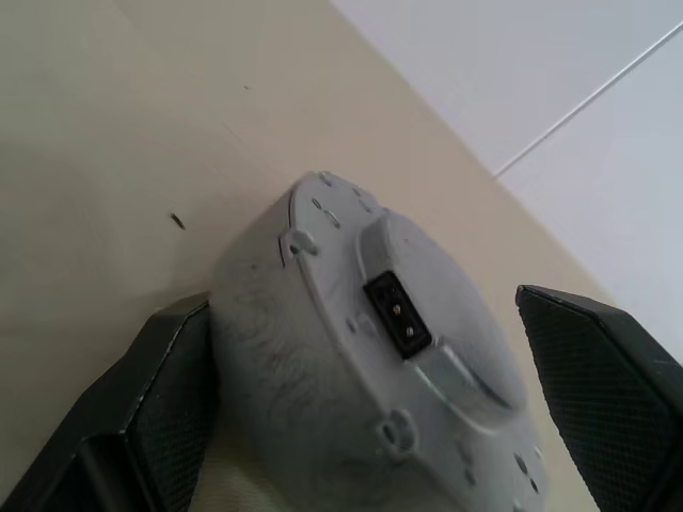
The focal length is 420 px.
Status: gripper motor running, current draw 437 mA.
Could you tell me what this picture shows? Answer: A rounded grey part with a black two-pin connector sits on a pale beige surface between two black gripper fingers.
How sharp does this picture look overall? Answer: Rather soft and blurry
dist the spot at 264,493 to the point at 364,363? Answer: Approximately 4.2 centimeters.
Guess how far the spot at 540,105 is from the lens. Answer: It's 45.5 centimeters away.
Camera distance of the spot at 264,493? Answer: It's 8.5 centimeters away.
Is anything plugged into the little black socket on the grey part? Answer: No, it's empty
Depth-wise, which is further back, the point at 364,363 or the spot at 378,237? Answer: Probably the spot at 378,237.
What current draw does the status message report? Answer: The reported current draw is 437 mA.
